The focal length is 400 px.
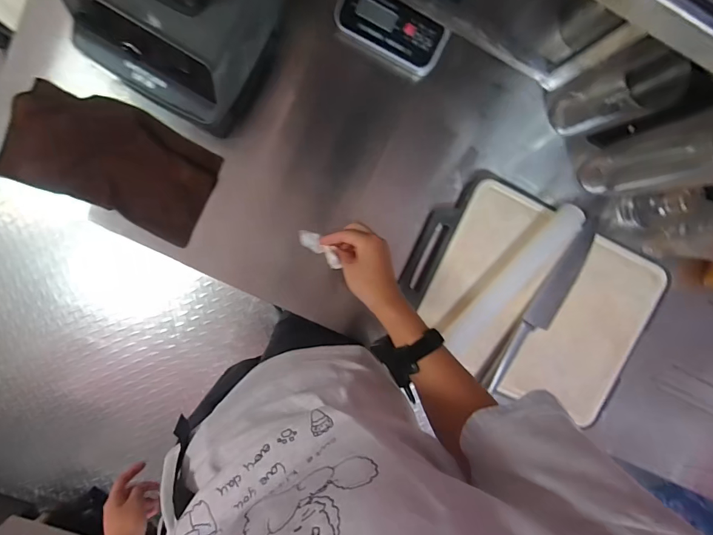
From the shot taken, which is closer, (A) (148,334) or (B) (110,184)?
(B) (110,184)

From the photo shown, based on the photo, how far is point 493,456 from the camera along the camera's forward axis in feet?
1.111

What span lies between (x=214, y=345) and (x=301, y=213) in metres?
0.575

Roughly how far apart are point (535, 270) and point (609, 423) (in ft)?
1.025

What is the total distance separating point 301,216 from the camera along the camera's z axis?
1199mm

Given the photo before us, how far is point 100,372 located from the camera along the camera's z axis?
4.131 ft

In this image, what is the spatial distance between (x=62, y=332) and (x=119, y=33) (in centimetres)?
122.0

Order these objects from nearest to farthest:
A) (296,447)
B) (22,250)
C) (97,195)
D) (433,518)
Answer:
1. (433,518)
2. (296,447)
3. (97,195)
4. (22,250)

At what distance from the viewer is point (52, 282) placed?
1.251 metres

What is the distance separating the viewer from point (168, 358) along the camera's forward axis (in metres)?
1.330

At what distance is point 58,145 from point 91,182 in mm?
67

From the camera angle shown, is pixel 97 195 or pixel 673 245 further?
pixel 673 245

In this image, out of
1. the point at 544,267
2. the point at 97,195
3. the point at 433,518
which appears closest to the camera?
the point at 433,518

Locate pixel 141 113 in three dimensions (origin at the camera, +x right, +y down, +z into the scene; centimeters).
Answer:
(-31.0, -21.8, 57.0)

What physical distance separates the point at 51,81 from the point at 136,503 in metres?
0.611

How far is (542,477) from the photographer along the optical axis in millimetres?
283

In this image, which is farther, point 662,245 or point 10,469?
point 10,469

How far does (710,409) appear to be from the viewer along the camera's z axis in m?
0.766

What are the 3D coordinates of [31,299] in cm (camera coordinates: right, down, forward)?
(-108.8, 10.9, 124.5)

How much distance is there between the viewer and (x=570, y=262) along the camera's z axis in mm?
659

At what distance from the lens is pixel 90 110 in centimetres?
55.9

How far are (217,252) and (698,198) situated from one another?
727 millimetres

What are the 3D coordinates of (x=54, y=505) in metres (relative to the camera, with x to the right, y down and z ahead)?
(-1.072, 0.845, 1.262)
